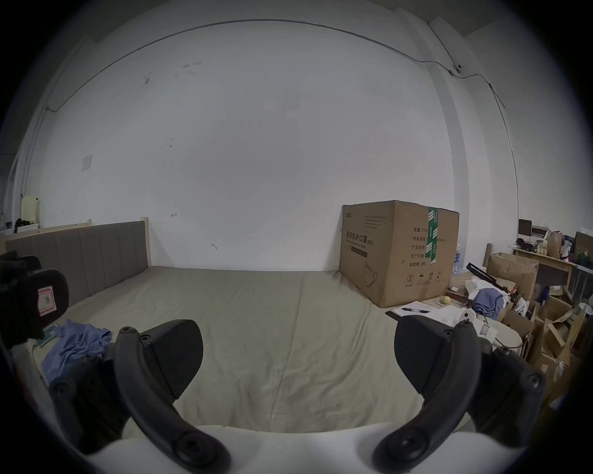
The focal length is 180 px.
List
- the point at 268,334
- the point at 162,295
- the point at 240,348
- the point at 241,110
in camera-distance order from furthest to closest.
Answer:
the point at 241,110
the point at 162,295
the point at 268,334
the point at 240,348

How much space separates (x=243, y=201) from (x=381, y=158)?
1.116 meters

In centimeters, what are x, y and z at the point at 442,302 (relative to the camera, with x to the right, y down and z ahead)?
(75.4, 33.9, 66.1)

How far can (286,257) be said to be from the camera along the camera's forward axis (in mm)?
1240

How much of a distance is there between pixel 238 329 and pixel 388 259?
0.666 metres

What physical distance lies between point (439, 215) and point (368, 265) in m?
0.470

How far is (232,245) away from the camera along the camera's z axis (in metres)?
1.180

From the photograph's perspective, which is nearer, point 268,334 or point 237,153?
point 268,334

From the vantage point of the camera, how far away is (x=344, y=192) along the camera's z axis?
4.039 ft

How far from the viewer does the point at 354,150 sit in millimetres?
1192

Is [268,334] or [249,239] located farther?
[249,239]

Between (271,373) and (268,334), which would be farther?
(268,334)

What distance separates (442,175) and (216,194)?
2060 millimetres

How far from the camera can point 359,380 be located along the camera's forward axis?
328 millimetres

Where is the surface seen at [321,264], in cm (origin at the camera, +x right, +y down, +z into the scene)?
(18.8, 19.9, 128.2)

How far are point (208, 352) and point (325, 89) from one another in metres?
1.773

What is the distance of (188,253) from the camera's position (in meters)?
1.140

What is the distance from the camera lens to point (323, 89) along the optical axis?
1097 mm

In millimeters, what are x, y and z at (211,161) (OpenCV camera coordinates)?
(-601, -540, 1085)

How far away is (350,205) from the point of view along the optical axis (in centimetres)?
125.0

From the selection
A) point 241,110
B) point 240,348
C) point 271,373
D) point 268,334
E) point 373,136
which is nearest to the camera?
point 271,373

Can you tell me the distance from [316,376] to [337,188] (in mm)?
1148

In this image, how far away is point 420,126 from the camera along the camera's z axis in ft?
3.946
